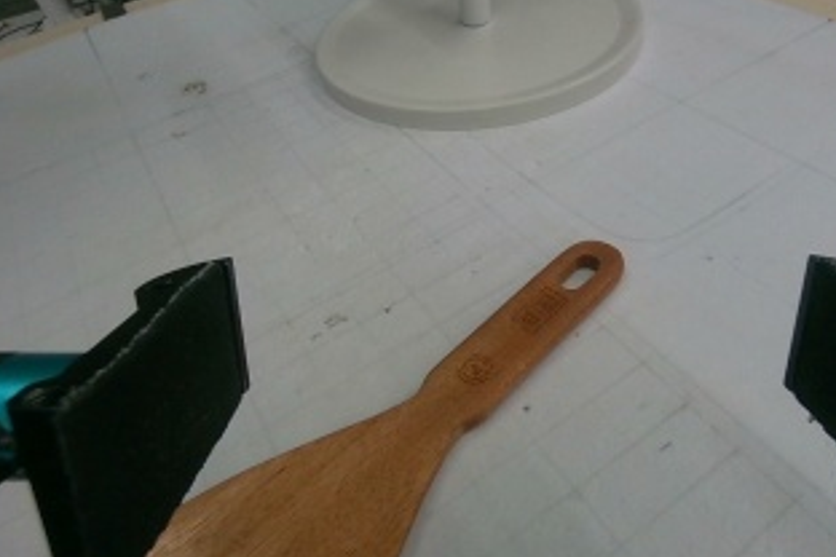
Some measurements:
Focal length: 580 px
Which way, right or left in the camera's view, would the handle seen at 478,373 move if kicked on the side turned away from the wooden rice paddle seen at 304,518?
left

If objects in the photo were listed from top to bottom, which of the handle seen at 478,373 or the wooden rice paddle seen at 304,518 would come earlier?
the handle

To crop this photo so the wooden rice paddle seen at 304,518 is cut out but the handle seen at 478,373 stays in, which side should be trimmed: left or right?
left

